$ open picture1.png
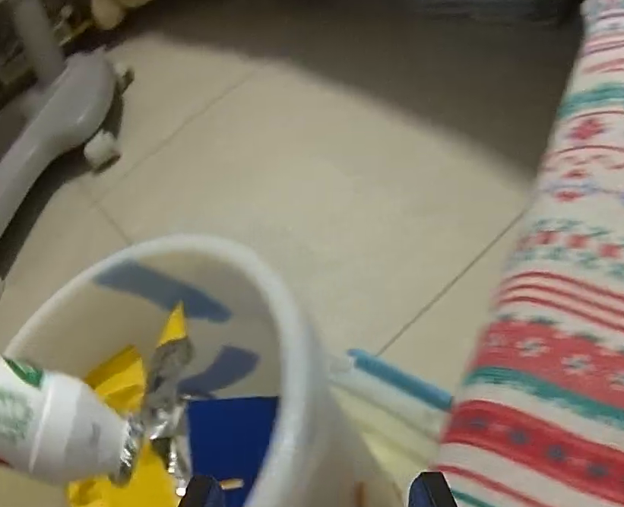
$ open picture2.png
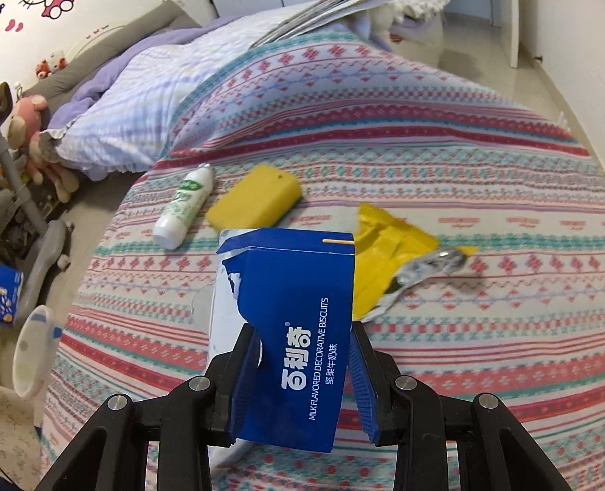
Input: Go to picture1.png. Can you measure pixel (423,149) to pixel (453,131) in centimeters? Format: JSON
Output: {"answer_cm": 4.9}
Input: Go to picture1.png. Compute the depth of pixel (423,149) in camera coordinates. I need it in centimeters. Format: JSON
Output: {"answer_cm": 67.2}
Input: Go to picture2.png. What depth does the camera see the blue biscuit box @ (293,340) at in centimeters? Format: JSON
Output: {"answer_cm": 10.3}
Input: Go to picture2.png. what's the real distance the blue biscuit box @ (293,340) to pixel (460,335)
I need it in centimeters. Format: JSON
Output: {"answer_cm": 14.3}
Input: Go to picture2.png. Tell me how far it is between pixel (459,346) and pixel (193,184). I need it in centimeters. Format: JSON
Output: {"answer_cm": 31.6}
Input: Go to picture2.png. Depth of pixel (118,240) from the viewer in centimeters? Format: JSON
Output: {"answer_cm": 34.6}
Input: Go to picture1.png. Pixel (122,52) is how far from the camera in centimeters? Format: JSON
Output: {"answer_cm": 131.3}
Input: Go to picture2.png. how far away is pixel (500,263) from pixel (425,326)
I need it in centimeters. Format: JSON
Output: {"answer_cm": 9.4}
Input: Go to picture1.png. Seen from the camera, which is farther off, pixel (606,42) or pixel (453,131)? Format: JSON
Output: {"answer": "pixel (453,131)"}
